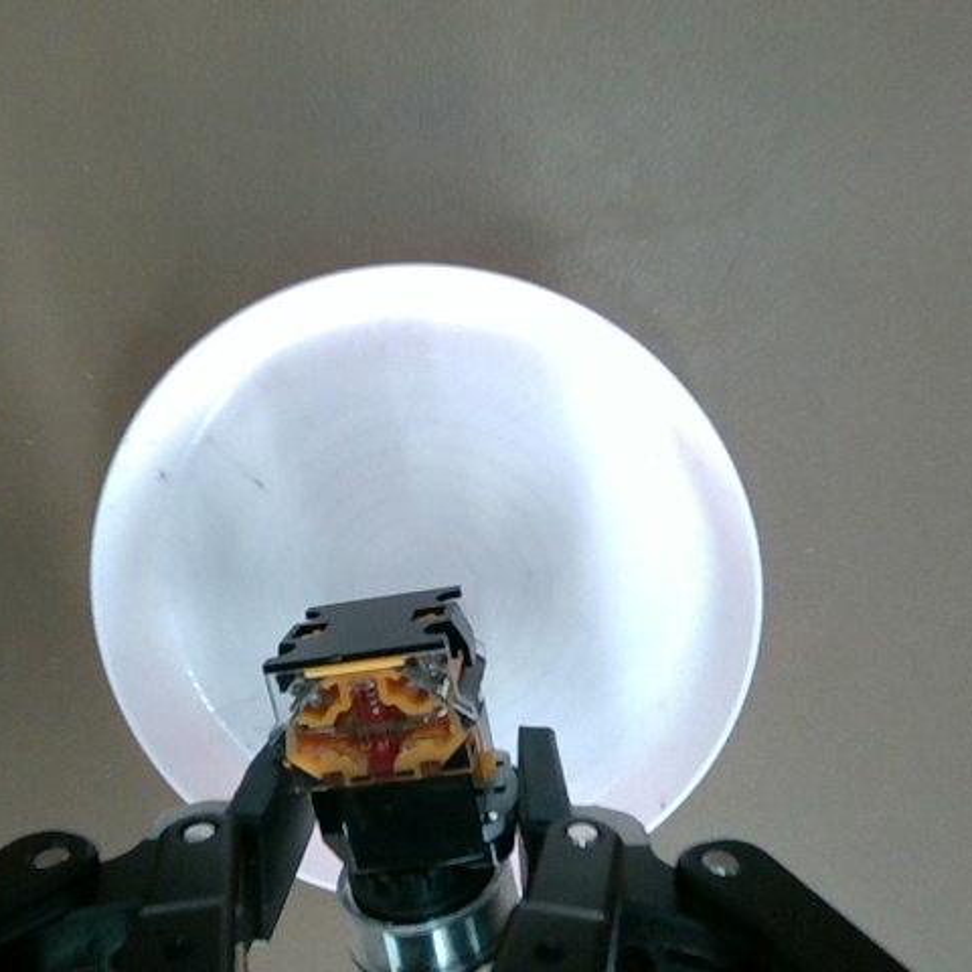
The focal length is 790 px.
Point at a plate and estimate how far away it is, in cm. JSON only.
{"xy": [387, 430], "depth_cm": 21.6}
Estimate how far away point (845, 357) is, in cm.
21.4
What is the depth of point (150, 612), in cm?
22.5
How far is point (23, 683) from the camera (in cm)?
24.6
